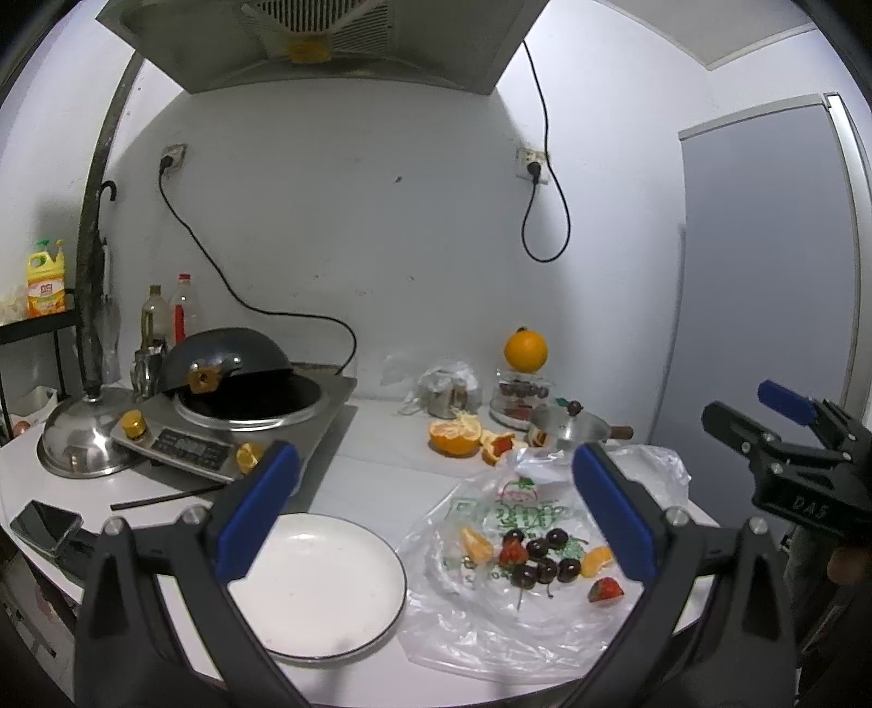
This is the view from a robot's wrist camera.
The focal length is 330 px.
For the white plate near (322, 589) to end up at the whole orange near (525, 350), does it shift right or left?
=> right
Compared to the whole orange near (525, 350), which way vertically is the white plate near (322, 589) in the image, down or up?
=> down
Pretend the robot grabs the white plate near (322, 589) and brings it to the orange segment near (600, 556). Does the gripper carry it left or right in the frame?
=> right
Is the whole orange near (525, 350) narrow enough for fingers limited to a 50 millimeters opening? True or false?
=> false
